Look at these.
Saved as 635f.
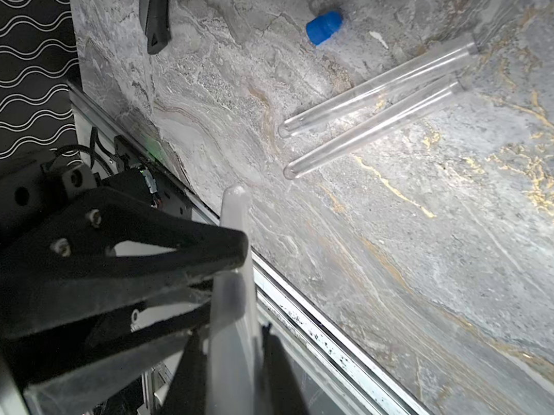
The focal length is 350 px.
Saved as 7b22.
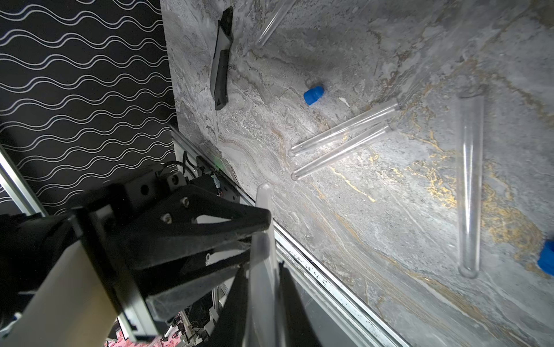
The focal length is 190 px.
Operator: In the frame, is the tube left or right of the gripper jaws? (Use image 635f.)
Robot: right
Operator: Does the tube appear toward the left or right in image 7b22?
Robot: right
